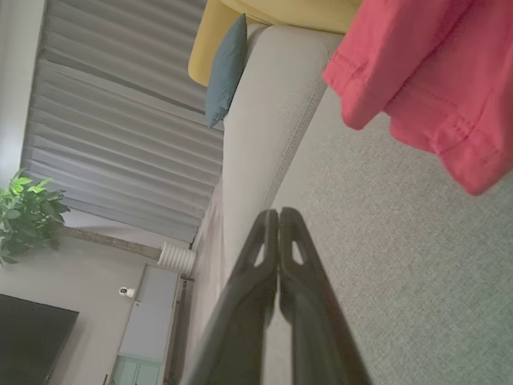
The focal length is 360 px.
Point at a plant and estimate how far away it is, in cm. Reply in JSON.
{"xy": [25, 209], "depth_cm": 322.2}
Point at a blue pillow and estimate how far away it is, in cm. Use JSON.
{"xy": [227, 66], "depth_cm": 169.8}
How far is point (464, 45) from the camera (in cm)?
12.8
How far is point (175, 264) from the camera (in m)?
3.600
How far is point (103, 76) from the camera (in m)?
3.575
